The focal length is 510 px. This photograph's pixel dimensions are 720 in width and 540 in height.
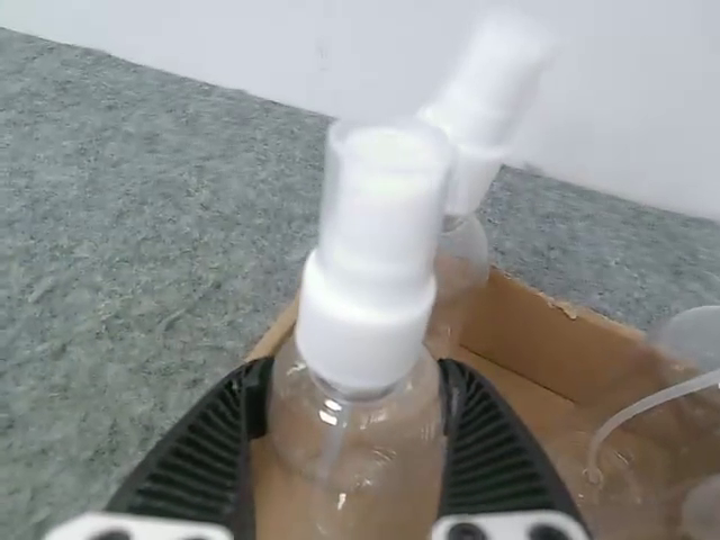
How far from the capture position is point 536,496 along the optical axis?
83 millimetres

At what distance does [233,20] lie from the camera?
1.400ft

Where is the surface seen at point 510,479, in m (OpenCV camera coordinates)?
(0.024, 0.036, 0.088)

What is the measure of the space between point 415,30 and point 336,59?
2.80 inches

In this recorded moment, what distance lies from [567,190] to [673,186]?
8.9 cm

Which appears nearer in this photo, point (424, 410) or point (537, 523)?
point (537, 523)

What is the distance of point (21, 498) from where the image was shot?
22.2cm

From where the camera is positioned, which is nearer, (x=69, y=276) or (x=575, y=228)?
(x=69, y=276)

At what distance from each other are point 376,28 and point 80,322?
30.2 cm

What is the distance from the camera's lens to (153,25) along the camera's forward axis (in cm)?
44.2

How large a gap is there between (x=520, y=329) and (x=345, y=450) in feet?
0.637

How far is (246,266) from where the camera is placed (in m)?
0.324

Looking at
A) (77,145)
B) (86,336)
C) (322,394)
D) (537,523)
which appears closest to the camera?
(537,523)

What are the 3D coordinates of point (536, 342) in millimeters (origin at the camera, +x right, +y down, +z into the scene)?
(97, 42, 295)

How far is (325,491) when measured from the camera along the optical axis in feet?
0.417

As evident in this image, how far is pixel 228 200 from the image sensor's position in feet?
1.191

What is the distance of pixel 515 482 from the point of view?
87 mm
